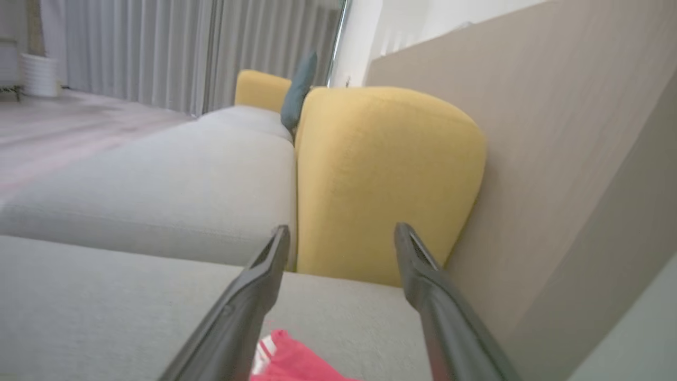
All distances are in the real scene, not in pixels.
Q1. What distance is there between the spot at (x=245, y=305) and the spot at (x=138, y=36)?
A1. 409.6 cm

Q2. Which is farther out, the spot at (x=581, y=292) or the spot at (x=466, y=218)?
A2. the spot at (x=466, y=218)

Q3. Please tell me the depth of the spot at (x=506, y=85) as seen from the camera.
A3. 50.9 cm

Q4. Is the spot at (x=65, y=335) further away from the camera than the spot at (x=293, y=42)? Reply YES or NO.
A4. NO

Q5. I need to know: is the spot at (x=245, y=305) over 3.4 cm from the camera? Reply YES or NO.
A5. YES

